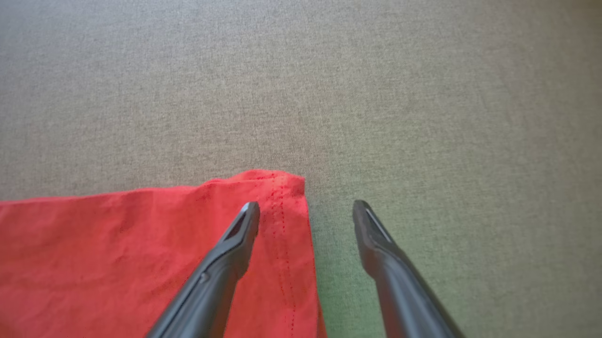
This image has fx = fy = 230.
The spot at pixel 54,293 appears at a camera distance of 13.2 cm.
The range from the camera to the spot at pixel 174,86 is 16.2 cm.
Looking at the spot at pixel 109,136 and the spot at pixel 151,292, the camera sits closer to the spot at pixel 151,292.
